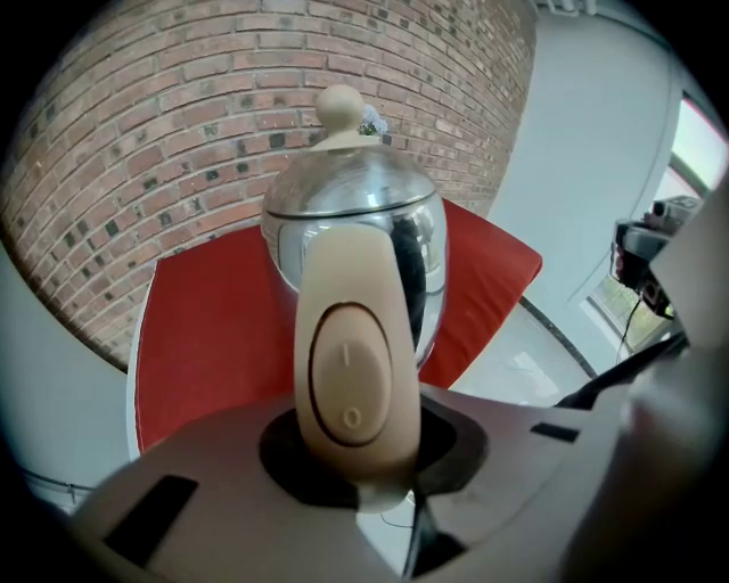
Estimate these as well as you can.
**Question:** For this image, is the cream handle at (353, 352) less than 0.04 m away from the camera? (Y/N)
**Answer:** N.

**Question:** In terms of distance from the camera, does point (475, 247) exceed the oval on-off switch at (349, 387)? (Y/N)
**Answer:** Y.

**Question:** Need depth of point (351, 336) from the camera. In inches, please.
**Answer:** 2.3 in.

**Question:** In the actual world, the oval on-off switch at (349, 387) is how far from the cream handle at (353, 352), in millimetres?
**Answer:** 13 mm.

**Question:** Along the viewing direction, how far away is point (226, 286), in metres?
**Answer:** 0.291 m.

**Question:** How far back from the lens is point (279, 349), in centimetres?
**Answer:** 22.3 cm.

